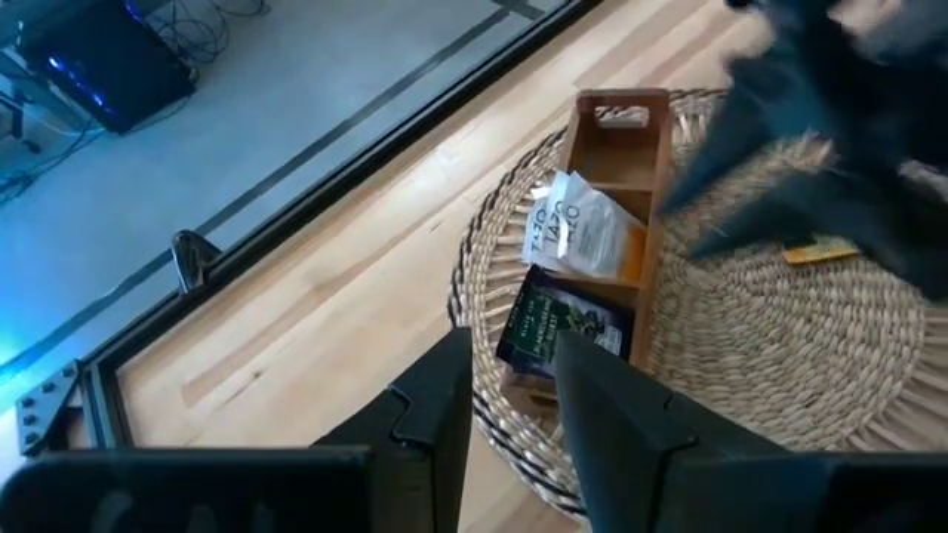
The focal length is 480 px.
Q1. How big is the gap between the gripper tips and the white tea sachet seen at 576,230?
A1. That's about 20.3 centimetres.

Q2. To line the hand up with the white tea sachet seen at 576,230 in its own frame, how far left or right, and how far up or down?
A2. It's 5.1 centimetres to the right and 2.4 centimetres down in the gripper's frame.

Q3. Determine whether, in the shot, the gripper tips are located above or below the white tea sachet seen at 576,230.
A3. The gripper tips appear below the white tea sachet seen at 576,230 in the shot.

